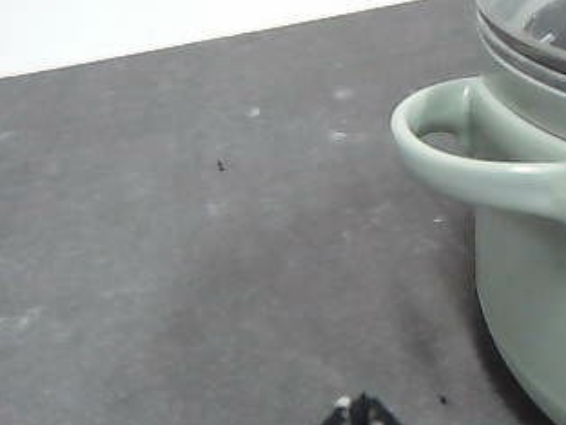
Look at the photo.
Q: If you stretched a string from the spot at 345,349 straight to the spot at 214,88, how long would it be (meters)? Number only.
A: 0.354
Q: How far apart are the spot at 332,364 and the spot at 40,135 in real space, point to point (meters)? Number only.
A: 0.367
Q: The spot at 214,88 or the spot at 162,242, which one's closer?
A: spot at 162,242
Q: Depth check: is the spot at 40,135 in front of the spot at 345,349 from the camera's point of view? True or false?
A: False
